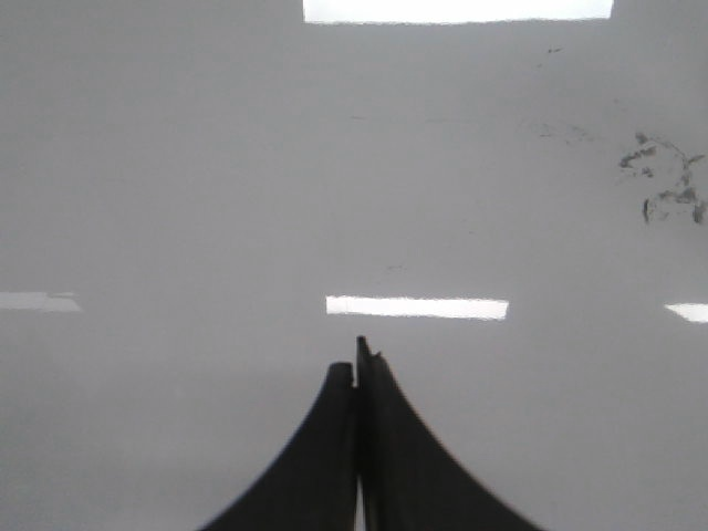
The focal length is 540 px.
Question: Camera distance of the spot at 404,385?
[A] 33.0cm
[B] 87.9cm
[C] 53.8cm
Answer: A

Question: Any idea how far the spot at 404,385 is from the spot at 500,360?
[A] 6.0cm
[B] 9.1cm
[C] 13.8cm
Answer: A

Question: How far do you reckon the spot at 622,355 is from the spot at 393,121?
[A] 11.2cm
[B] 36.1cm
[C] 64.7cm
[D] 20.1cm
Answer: D

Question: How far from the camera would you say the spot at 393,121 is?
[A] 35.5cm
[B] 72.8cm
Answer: A

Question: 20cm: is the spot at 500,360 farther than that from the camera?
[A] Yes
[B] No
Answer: A

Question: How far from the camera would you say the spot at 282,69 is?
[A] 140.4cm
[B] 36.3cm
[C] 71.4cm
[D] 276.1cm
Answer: B

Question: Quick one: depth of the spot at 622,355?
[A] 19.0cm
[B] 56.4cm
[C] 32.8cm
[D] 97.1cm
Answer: C

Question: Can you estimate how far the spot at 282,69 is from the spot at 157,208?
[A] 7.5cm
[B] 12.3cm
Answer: B

